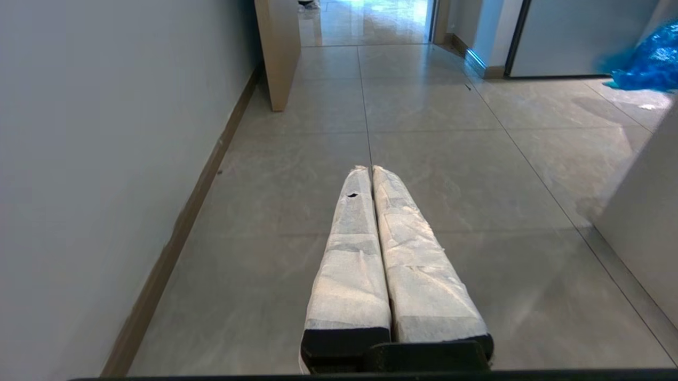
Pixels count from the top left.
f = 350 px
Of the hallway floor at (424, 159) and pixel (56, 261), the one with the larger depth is the hallway floor at (424, 159).
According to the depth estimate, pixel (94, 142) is 27.2 inches from the camera.
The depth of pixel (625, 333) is 31.4 inches.
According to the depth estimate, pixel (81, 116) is 26.0 inches from the camera.
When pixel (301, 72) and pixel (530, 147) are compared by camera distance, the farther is pixel (301, 72).
